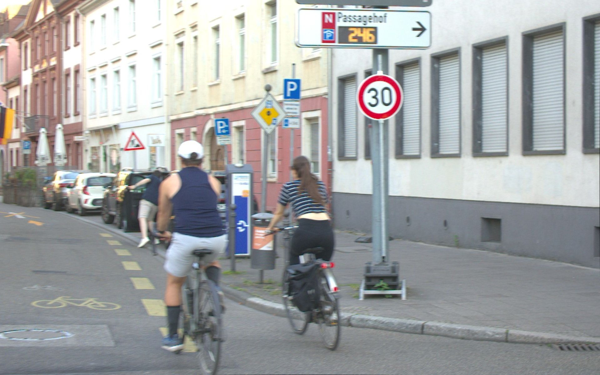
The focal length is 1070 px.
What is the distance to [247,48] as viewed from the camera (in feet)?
115

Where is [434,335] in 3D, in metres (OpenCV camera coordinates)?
(1.41, 1.55, 11.02)

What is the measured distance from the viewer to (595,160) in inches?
637

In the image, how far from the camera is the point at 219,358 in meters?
7.83

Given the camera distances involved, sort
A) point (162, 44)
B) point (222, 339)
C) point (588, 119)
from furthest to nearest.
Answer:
point (162, 44) > point (588, 119) > point (222, 339)

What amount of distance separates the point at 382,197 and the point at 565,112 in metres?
7.83

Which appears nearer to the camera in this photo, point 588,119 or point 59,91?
point 588,119

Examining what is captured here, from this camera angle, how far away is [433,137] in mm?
21737

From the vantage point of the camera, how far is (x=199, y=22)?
41.3 m

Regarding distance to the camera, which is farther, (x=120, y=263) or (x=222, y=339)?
(x=120, y=263)

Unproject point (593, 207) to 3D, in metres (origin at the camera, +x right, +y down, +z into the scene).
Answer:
(4.46, 0.36, 16.17)

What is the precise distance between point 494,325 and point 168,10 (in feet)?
120

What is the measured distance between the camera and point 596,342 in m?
10.6

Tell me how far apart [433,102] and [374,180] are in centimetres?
385

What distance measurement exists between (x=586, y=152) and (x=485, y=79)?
3.59 m

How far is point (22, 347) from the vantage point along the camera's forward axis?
29.1 feet

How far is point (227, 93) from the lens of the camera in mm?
36899

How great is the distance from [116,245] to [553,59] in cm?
993

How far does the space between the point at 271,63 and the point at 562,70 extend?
52.6 feet

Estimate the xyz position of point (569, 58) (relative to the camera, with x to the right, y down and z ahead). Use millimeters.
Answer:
(4349, -1993, 17144)

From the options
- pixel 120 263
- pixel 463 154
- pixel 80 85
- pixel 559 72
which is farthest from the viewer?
pixel 80 85

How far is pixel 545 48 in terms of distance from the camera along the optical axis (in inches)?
701
